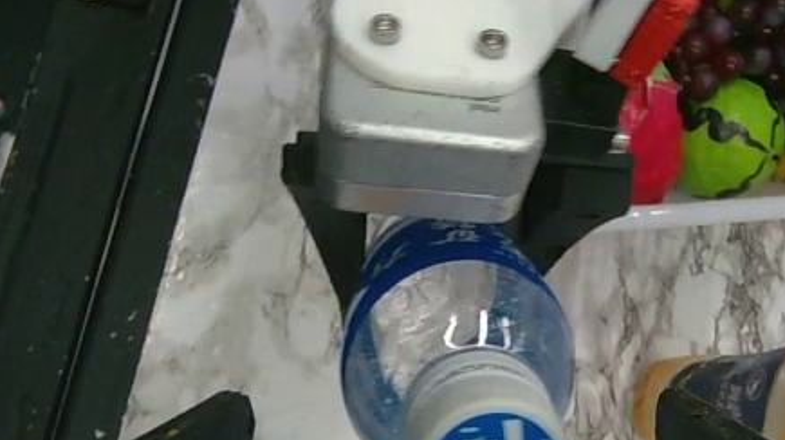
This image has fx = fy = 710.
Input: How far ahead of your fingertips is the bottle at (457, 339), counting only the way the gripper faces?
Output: 16 millimeters
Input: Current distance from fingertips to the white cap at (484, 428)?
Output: 26 millimeters
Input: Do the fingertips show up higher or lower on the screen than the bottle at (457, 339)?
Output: lower
